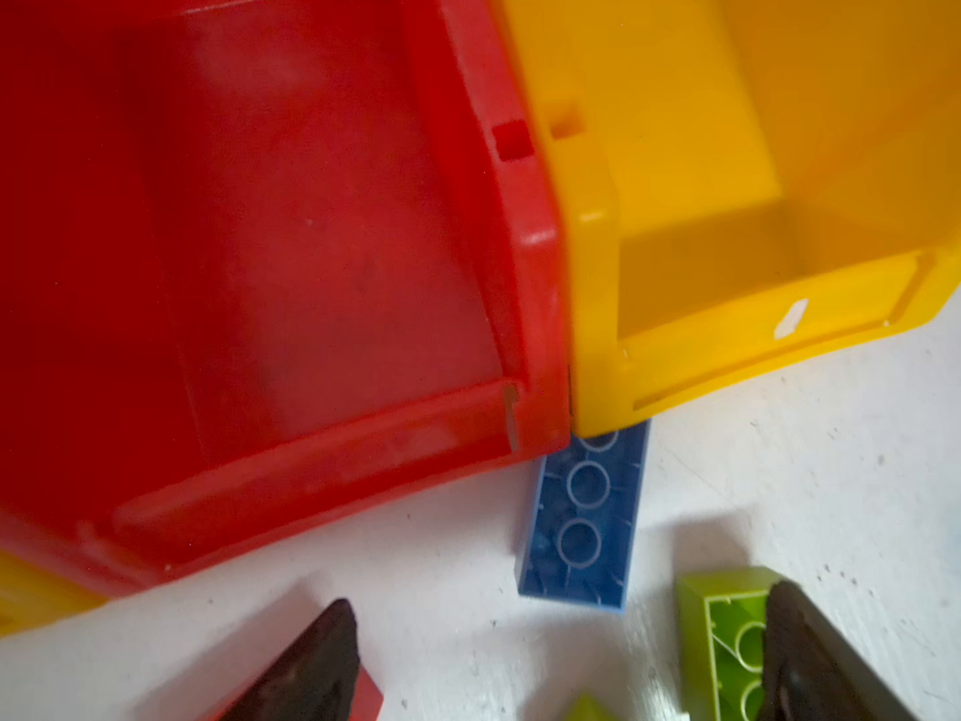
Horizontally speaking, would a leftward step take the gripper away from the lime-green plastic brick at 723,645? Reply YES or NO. YES
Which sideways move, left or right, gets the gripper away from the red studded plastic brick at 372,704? Right
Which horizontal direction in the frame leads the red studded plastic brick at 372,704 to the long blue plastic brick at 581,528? Right
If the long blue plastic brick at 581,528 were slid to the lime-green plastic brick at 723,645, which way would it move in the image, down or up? Down
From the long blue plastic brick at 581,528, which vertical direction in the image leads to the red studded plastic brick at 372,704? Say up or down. Down
